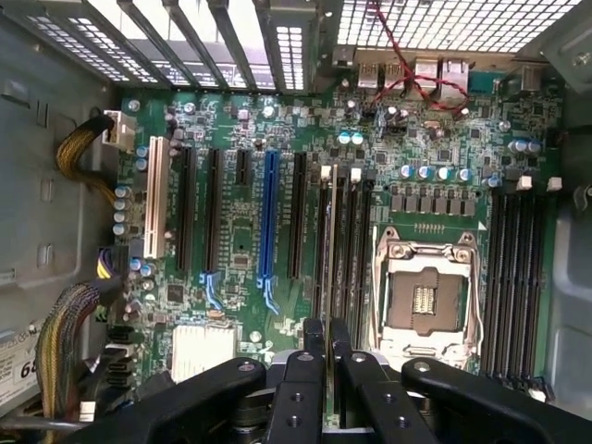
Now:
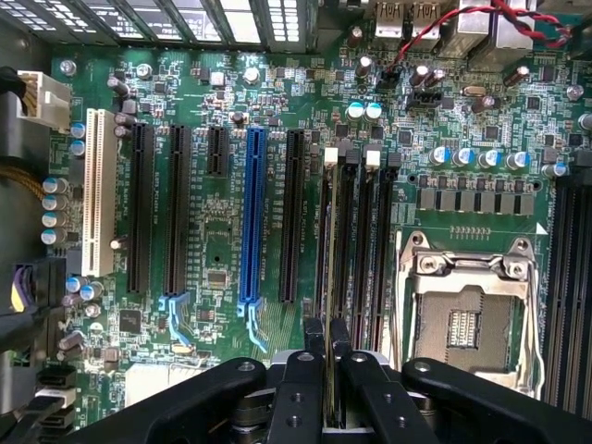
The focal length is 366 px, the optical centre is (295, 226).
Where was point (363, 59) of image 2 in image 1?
[350, 102]
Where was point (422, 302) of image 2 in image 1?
[393, 279]
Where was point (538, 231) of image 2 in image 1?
[480, 227]
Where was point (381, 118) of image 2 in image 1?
[363, 144]
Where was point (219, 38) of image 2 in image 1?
[245, 84]
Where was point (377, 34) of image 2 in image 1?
[359, 85]
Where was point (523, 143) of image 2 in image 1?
[467, 163]
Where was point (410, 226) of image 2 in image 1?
[384, 223]
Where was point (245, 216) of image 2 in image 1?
[263, 215]
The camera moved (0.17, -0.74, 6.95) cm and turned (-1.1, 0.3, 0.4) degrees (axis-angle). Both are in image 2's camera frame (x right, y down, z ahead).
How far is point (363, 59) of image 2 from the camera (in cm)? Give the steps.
Match in image 1: (350, 102)
Lens distortion: small
Corrected for the turn = (350, 102) rotated by (1.1, -0.3, -0.4) degrees = (348, 94)
Parallax in y = 94 − 59 = 35 px
Pixels from centre = 94 − 226 = -132 px
Depth = (focal length × move down − pixels from centre × move ahead) / parallax = (366 × (-0.74) − (-132) × 6.95) / 35 = (-270.84 − (-917.4)) / 35 = 646.56 / 35 = 18.5 cm
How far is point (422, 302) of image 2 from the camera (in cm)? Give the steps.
Match in image 1: (393, 279)
Lens distortion: small
Corrected for the turn = (393, 279) rotated by (1.1, -0.3, -0.4) degrees = (391, 271)
Parallax in x = 391 − 422 = -31 px
Pixels from centre = 391 − 295 = 96 px
Depth = (focal length × move right − pixels from centre × move ahead) / parallax = (366 × 0.17 − 96 × 6.95) / (-31) = (62.22 − 667.2) / (-31) = -604.98 / (-31) = 19.5 cm
